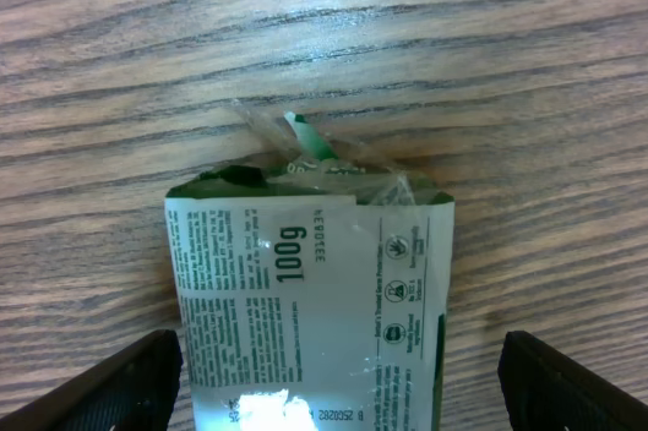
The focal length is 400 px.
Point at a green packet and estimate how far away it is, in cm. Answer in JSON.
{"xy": [311, 239], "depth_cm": 7.2}
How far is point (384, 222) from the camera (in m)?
0.072
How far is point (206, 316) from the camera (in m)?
0.075
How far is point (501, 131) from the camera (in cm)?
9.9
